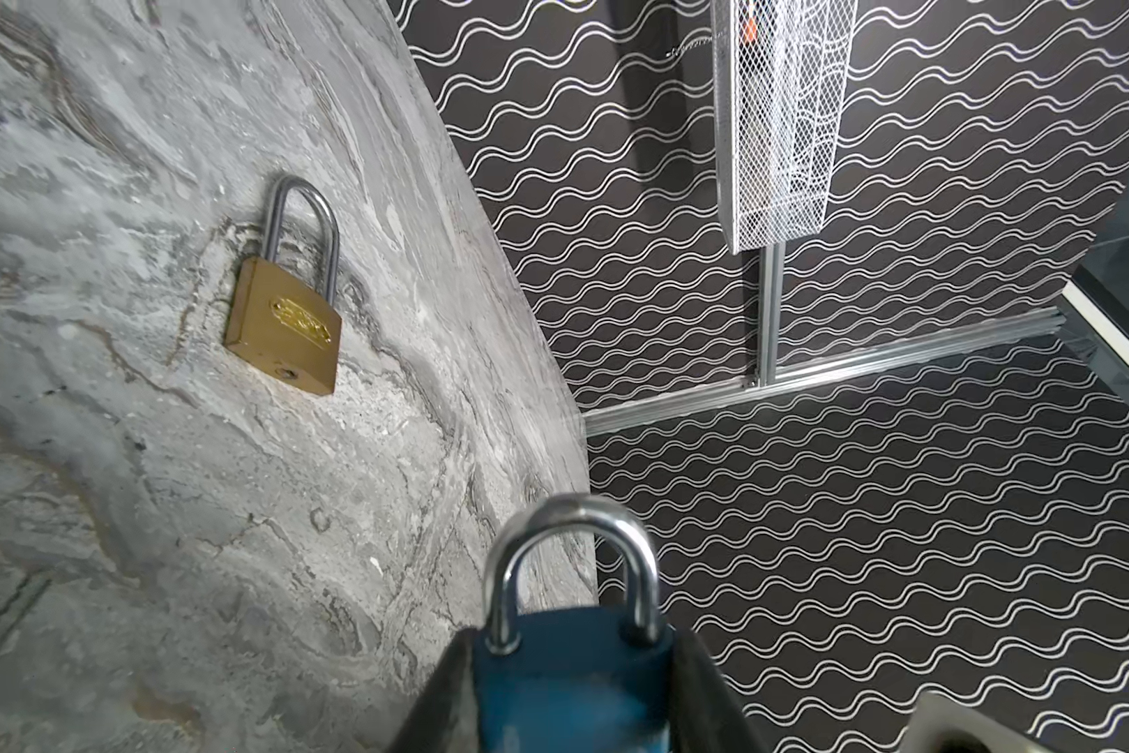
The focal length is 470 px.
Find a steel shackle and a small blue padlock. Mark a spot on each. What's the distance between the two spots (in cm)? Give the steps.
Steel shackle: at (562, 513), depth ≈ 7.8 cm
Small blue padlock: at (572, 670), depth ≈ 8.2 cm
Gap across the image ≈ 2.7 cm
Depth gap = 8.2 - 7.8 = 0.4 cm
Straight-line distance = sqrt(gap across the image^2 + depth gap^2) = sqrt(2.7^2 + 0.4^2) = 2.7 cm
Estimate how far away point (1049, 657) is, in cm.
63.0
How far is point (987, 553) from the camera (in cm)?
71.7
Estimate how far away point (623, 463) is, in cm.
100.3
